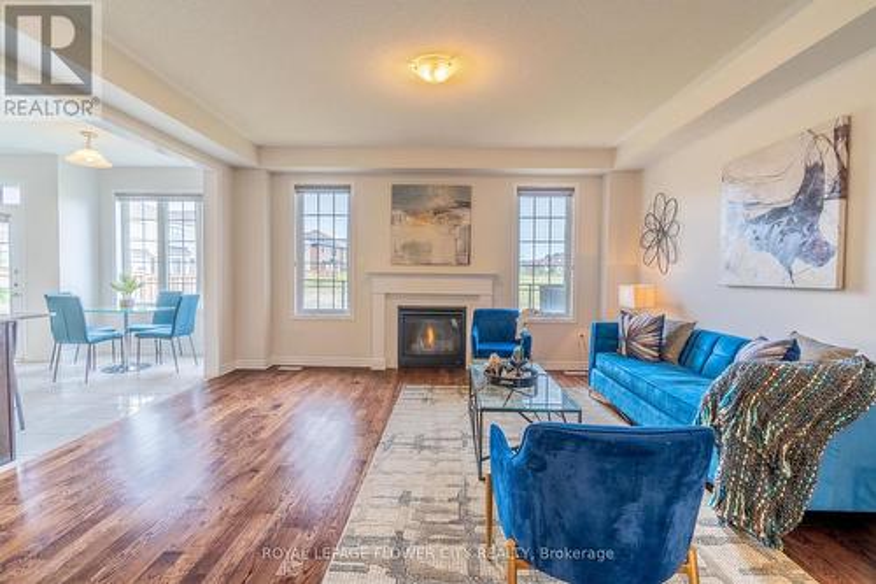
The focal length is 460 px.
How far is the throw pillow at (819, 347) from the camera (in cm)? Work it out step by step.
Opposite edges: (791, 334), (858, 354)
Physical size ≈ 38.1 cm
Size in pixels = √((858 - 791)² + (354 - 334)²) = 70 px
Depth = focal length × physical size / size in pixels = 460 × 38.1 / 70 = 250.4 cm
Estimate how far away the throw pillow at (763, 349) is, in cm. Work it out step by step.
Opposite edges: (739, 350), (791, 347)
Physical size ≈ 31.5 cm
Size in pixels = √((791 - 739)² + (350 - 347)²) = 52 px
Depth = focal length × physical size / size in pixels = 460 × 31.5 / 52 = 278.7 cm
